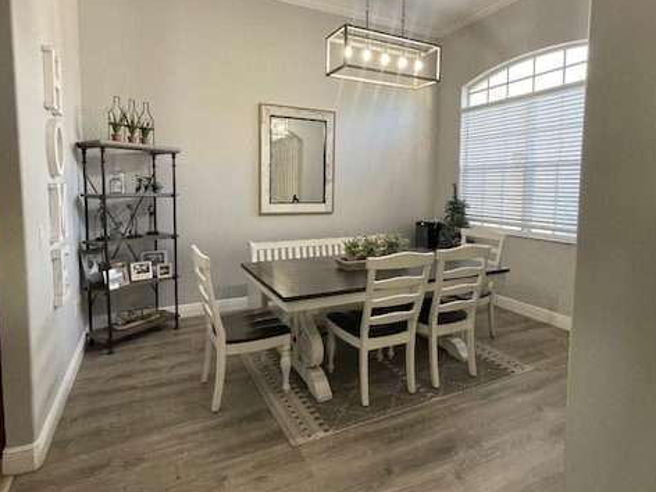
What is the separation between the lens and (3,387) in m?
1.85

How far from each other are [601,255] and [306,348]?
199cm

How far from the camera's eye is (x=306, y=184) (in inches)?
169

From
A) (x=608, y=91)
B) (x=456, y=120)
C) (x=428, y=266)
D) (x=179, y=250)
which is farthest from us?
(x=456, y=120)

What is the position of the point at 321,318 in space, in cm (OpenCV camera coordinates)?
(-6, 62, 344)

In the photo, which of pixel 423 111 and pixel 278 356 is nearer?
pixel 278 356

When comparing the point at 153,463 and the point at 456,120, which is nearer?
the point at 153,463

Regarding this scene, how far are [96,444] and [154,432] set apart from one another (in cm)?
28

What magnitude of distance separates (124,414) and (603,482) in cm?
234

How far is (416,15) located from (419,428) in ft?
14.3

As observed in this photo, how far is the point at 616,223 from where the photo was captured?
3.43 feet

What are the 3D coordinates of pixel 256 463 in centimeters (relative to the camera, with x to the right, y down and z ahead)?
(-36, 106, 199)

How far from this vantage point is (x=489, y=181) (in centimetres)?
450

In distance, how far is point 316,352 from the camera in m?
2.66

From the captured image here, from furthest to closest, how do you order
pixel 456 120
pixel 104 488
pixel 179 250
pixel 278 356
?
pixel 456 120 → pixel 179 250 → pixel 278 356 → pixel 104 488

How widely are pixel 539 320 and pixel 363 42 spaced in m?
3.21

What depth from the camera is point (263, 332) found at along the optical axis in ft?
8.23

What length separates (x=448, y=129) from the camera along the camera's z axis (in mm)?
4968

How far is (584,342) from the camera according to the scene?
116 centimetres

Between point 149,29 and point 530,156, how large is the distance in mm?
3963

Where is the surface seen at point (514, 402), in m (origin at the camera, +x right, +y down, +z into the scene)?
(1.20, 0.99, 2.59)

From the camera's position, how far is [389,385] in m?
2.76

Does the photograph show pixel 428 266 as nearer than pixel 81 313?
Yes
